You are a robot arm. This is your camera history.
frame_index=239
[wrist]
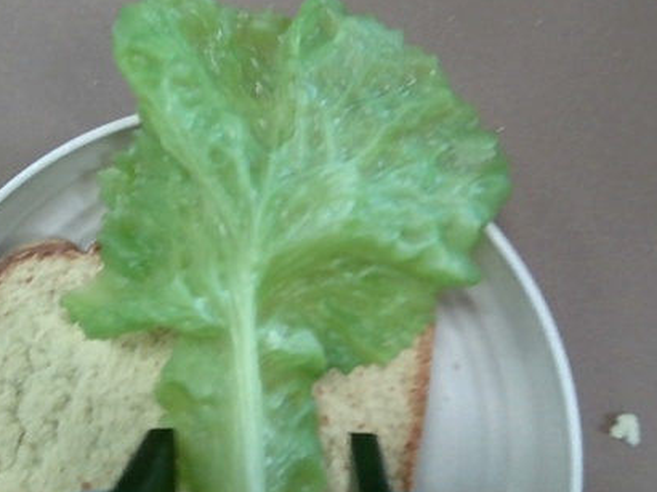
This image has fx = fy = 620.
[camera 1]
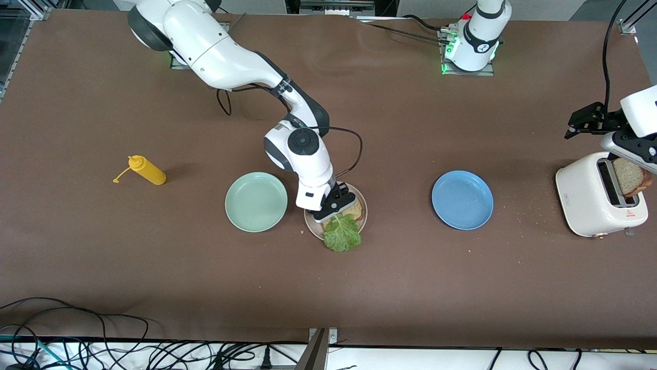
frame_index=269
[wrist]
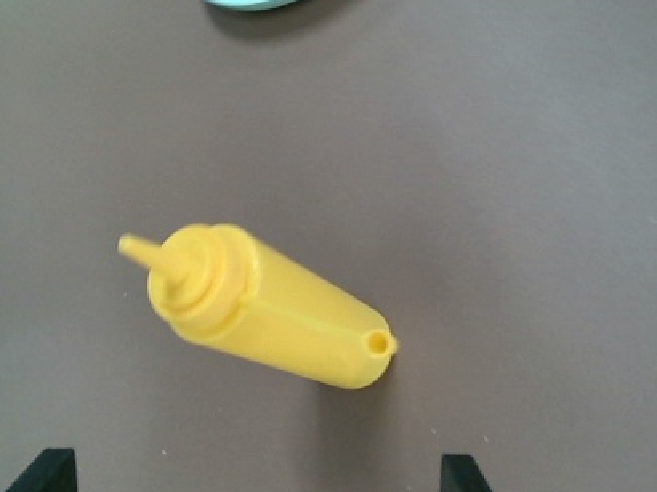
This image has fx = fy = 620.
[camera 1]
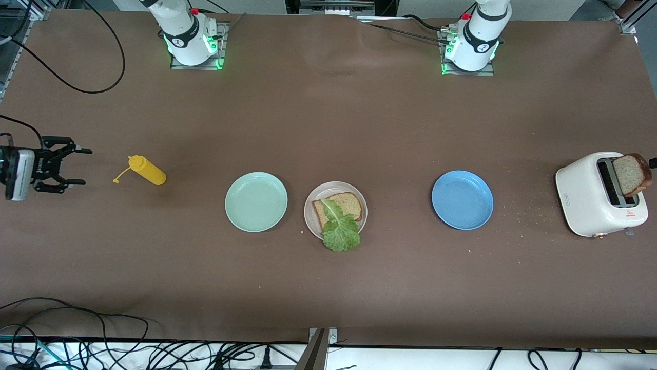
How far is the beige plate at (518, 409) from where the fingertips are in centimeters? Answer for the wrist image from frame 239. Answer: 7.6 cm
